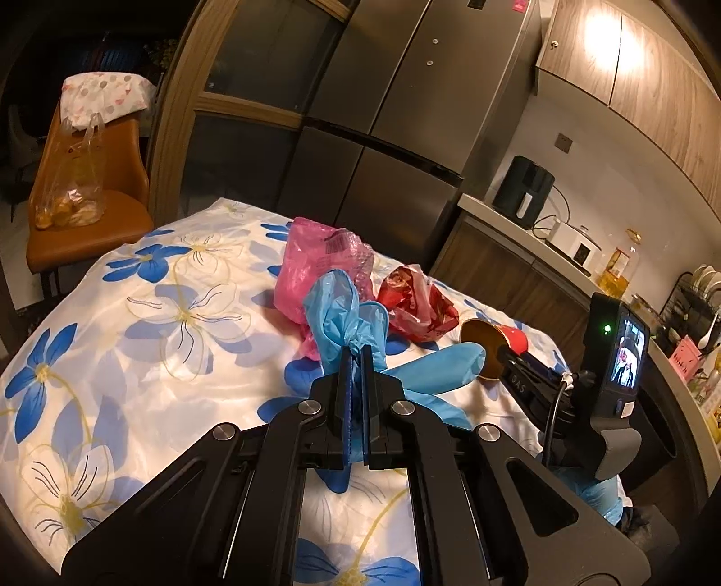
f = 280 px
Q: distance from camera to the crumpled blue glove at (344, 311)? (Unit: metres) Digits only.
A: 0.136
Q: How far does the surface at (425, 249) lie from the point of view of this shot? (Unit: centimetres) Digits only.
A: 90.1
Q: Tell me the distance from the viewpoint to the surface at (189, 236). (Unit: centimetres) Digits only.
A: 29.7
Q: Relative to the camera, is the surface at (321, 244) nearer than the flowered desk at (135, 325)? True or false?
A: false
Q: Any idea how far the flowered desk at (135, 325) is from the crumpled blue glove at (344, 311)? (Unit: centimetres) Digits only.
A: 16.3
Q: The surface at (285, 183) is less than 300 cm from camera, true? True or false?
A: true
